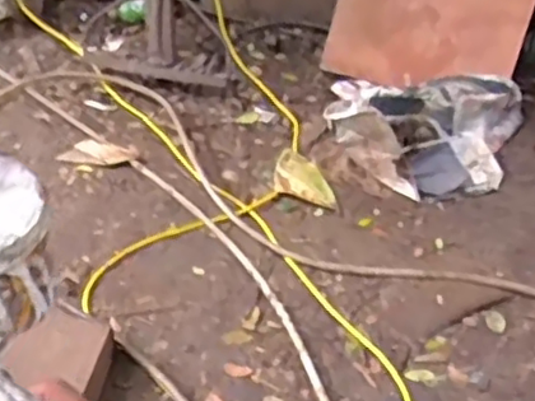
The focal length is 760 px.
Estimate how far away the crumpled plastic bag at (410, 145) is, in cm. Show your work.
Edge pixels: (326, 123), (523, 118)
Real span ≈ 36.7 cm
Apparent span = √((523 − 326)² + (123 − 118)²) = 197 px
Depth = focal length × real span / apparent span = 760 × 36.7 / 197 = 141.6 cm
